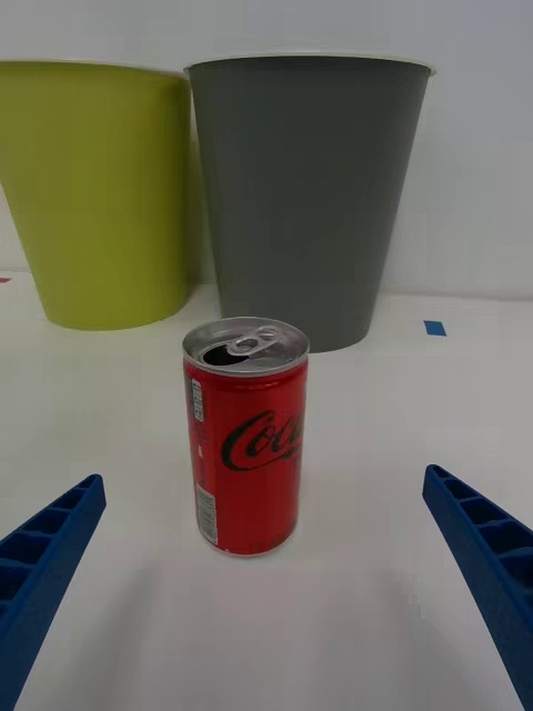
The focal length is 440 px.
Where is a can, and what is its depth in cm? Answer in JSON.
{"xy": [247, 393], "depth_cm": 16.1}
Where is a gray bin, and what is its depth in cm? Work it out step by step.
Position in the image: (304, 186)
Edge pixels: (309, 56), (309, 337)
Apparent size = 337 − 56 = 281 px
True size ≈ 21.1 cm
Distance from the camera = focal length × true size ÷ apparent size = 440 × 21.1 ÷ 281 = 33.0 cm
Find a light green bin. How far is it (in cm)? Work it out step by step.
Position in the image: (94, 186)
Edge pixels: (94, 64), (94, 328)
Apparent size = 328 − 64 = 264 px
True size ≈ 22.8 cm
Distance from the camera = focal length × true size ÷ apparent size = 440 × 22.8 ÷ 264 = 38.0 cm
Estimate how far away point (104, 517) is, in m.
0.229
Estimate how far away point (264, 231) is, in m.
0.351
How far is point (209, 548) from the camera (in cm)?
21.2
